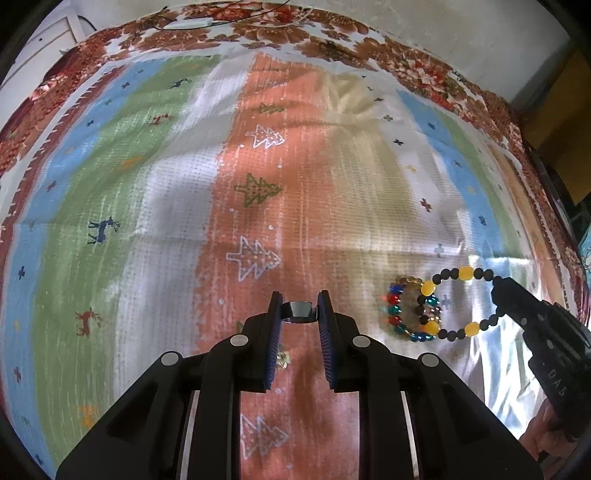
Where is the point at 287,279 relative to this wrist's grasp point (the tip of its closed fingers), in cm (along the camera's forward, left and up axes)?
(4.3, 0.9, 0.8)

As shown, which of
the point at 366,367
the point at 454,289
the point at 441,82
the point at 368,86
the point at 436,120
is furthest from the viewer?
the point at 441,82

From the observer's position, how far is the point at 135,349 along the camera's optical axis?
118mm

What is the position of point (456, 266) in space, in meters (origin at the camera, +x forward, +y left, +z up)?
(0.216, -0.181, -0.026)

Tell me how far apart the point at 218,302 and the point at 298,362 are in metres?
0.072

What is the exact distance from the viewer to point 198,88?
24.7cm

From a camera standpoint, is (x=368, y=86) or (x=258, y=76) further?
(x=368, y=86)

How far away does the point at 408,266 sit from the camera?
20.1 cm

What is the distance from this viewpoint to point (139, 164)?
17.9 centimetres

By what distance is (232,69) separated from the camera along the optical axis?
0.917ft

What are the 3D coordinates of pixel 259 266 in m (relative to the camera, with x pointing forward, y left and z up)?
(0.172, 0.031, -0.018)

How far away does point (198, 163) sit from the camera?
0.640 feet

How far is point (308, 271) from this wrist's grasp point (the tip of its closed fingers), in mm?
51

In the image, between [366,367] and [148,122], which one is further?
[148,122]

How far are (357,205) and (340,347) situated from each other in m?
0.164

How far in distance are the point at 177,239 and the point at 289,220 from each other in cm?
9.6

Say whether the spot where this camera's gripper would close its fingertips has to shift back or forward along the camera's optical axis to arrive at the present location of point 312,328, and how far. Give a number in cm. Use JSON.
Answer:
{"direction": "forward", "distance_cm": 3.0}

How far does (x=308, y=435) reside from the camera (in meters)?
0.121

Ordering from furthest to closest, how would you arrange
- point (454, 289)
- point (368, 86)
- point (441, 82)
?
point (441, 82), point (368, 86), point (454, 289)

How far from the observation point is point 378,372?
0.200 ft

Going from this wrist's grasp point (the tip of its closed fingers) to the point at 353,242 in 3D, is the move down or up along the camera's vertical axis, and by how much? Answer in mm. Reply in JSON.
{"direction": "up", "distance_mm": 36}

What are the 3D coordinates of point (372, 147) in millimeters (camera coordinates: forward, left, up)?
(267, -96, 126)

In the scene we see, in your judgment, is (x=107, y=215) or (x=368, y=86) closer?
(x=107, y=215)

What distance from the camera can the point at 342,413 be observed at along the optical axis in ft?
0.440

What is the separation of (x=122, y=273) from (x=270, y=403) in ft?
0.485

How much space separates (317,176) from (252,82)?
202 mm

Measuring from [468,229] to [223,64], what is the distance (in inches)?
18.23
